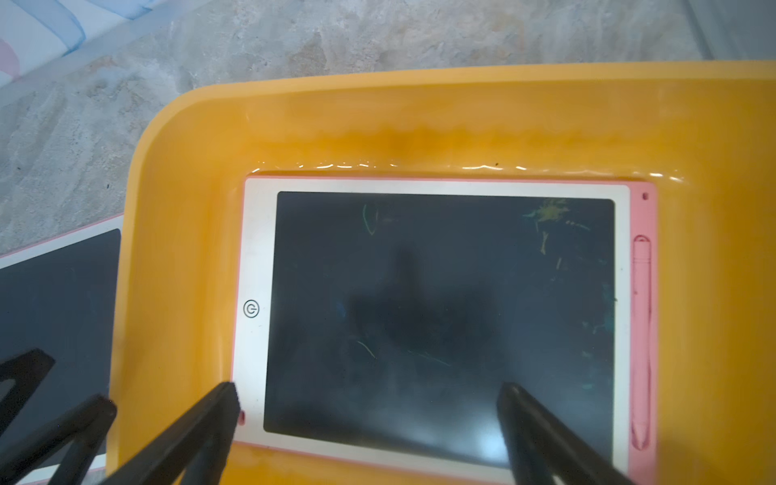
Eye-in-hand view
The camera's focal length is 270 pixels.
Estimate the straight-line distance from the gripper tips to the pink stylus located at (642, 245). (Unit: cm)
about 18.5 centimetres
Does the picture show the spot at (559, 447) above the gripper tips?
no
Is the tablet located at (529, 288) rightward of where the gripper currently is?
yes
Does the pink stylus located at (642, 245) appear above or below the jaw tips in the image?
above
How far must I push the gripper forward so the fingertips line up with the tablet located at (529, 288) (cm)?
about 8.0 centimetres
